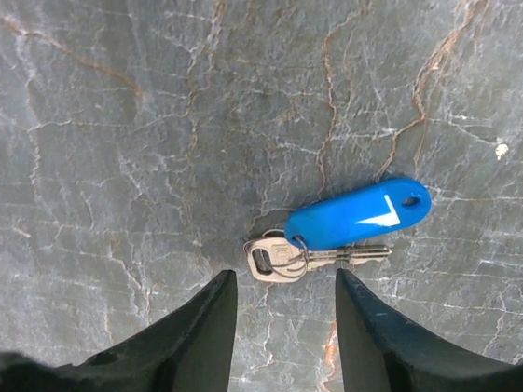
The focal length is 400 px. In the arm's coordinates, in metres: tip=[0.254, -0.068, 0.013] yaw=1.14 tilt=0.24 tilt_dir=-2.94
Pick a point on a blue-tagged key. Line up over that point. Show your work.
Blue-tagged key: pixel (345, 223)
Going straight down, the gripper lands at: (285, 269)
Error right in the image ≈ 0.020 m
Error up in the image ≈ 0.028 m
Image right, in the arm's axes = (cos(yaw), sin(yaw)) = (cos(1.14), sin(1.14)) = (0.418, 0.909)
Image up, in the arm's axes = (-sin(yaw), cos(yaw)) = (-0.909, 0.418)
Move = error right · image right + error up · image up = 0.020 · (0.418, 0.909) + 0.028 · (-0.909, 0.418) = (-0.017, 0.030) m
New position = tip + move = (0.254, -0.068) + (-0.017, 0.030) = (0.237, -0.038) m
Length of the move = √((-0.017)² + 0.030²) = 0.034 m
Lined up to begin with (within 0.02 m)? 0.034 ≥ 0.02, so no
